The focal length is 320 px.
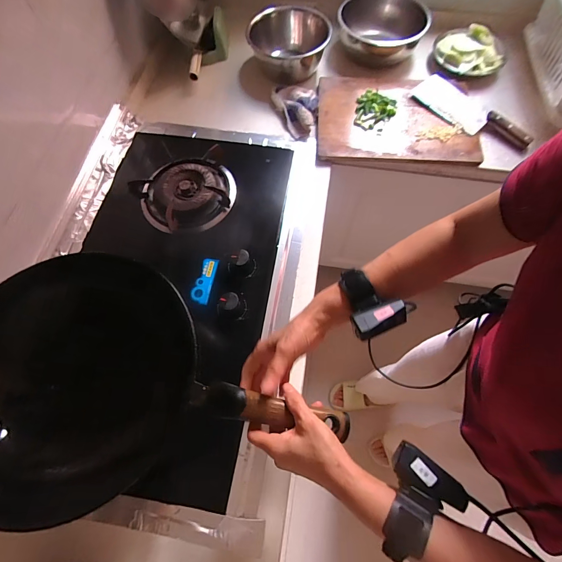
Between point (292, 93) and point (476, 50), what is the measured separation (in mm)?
499

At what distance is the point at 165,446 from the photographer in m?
0.531

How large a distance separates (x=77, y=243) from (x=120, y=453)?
43.2cm

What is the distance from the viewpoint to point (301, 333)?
40.3 centimetres

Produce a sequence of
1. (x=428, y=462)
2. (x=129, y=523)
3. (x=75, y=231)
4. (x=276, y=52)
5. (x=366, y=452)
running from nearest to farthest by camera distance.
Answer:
1. (x=428, y=462)
2. (x=129, y=523)
3. (x=75, y=231)
4. (x=276, y=52)
5. (x=366, y=452)

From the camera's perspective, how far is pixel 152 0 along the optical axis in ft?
2.527

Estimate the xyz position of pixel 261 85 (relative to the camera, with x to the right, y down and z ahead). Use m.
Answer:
(-0.054, -0.555, 0.898)

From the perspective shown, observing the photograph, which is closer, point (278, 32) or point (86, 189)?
point (86, 189)

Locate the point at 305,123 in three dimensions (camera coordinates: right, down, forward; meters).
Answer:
(0.060, -0.388, 0.777)

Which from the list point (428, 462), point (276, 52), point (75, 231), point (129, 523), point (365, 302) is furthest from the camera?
point (276, 52)

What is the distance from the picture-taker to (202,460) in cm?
53.4

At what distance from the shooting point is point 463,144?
2.441 ft

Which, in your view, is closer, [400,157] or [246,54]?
[400,157]

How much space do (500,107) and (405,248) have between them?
65.2cm

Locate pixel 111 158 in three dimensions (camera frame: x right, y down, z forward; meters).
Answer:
(-0.411, -0.296, 0.765)

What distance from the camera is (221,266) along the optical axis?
668 mm

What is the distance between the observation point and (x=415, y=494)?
1.023 ft

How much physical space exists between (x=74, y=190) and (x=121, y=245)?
15.3 centimetres

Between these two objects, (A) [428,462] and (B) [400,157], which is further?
(B) [400,157]

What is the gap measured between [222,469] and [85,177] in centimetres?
66.8

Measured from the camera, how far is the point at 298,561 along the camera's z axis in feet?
3.475

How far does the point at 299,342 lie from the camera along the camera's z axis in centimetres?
39.9

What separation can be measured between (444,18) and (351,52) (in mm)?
326
